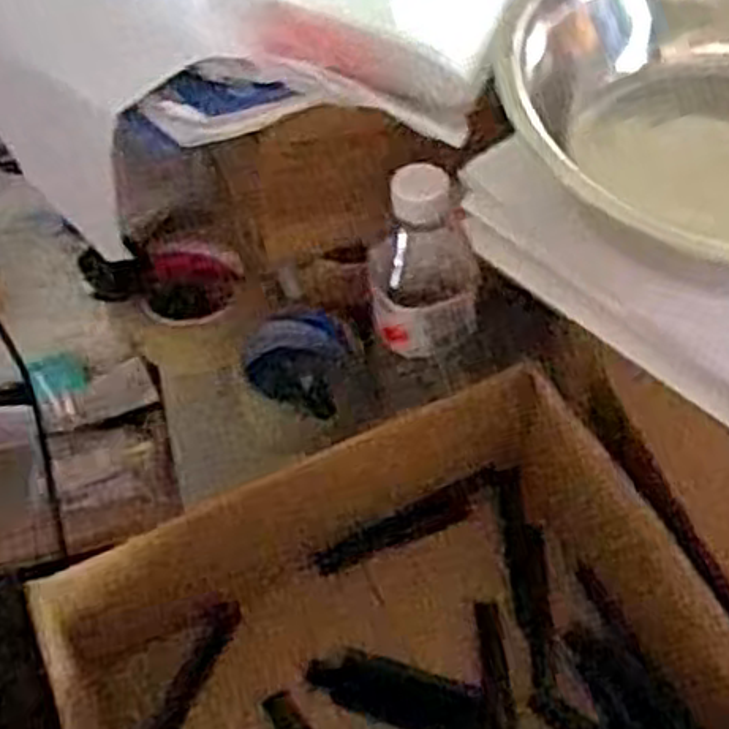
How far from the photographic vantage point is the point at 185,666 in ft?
2.182

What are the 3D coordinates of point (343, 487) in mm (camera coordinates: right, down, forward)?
(-11, 72, 651)

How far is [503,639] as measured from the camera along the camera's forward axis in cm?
66.6

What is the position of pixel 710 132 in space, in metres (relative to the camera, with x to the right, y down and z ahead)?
(0.193, -0.130, 0.570)

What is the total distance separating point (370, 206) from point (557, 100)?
14.7cm

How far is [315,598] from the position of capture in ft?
2.240

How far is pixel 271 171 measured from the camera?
2.042 ft

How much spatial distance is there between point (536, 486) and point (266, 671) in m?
0.203

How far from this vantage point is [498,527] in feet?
2.286

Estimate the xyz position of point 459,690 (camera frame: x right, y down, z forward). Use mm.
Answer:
(58, 191, 650)

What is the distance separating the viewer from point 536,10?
515 millimetres

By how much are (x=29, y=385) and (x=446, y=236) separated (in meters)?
0.370

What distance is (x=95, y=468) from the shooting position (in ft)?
2.712

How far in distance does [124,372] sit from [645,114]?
0.436 m

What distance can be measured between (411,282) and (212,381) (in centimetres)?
24.2

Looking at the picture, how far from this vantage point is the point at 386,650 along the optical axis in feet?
2.187

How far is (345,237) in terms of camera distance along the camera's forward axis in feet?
2.214
